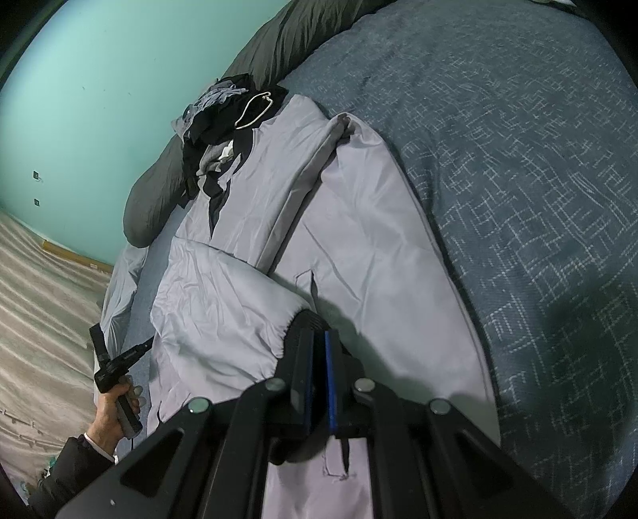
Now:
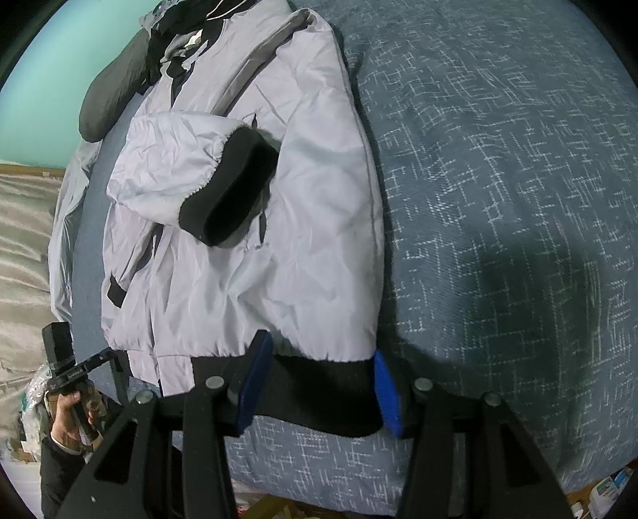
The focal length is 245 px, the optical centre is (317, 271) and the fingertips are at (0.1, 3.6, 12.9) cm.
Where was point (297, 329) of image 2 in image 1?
out of view
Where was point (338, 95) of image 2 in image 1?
[430, 261]
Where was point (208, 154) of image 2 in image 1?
[264, 343]
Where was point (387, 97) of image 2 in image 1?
[483, 248]
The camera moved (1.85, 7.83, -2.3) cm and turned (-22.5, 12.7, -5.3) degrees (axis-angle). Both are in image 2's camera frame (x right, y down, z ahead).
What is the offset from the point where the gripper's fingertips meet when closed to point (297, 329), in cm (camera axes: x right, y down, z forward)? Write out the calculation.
Match in image 1: out of view, so can't triangulate
Depth by eye ≈ 12.5 cm
Right of the camera = (x - centre x) * depth / focal length = (297 - 317) * 12.5 / 245 = -1.0 cm
Down from the camera = (y - centre y) * depth / focal length = (329 - 271) * 12.5 / 245 = 3.0 cm
Offset = (right, down, depth) - fingertips = (-1.0, 3.0, 12.5) - (0.1, 3.6, 12.9) = (-1.1, -0.6, -0.4) cm
Between the fingers? yes
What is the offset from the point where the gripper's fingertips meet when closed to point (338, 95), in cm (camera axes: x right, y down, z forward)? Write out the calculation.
Match in image 1: (430, 261)
Lens distortion: too large to triangulate
Depth by eye ≈ 14.2 cm
Right of the camera ≈ 1.5 cm
Down from the camera ≈ -12.6 cm
Offset = (right, down, depth) - fingertips = (1.5, -12.6, 14.2) - (0.1, 3.6, 12.9) = (1.4, -16.2, 1.3) cm
Between the fingers? no
